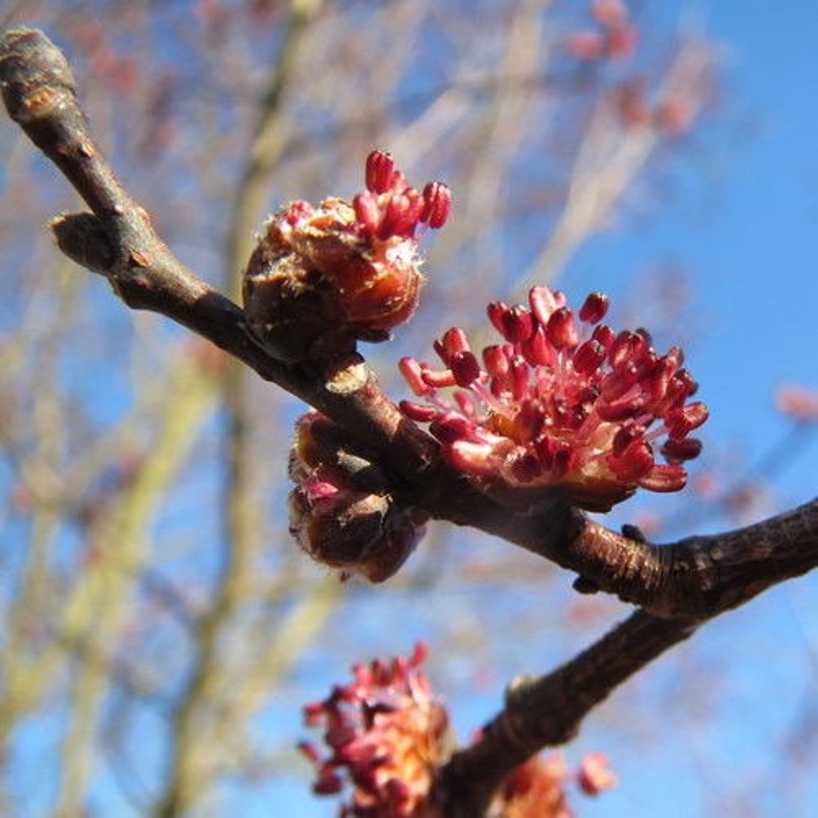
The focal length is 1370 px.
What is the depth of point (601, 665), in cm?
5.8
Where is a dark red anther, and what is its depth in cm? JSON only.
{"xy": [665, 478], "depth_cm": 5.3}
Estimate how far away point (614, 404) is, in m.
0.051
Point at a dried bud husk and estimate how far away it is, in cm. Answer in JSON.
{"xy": [326, 283], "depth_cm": 4.8}
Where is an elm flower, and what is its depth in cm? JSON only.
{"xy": [561, 404], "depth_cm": 5.2}
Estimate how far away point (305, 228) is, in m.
0.049
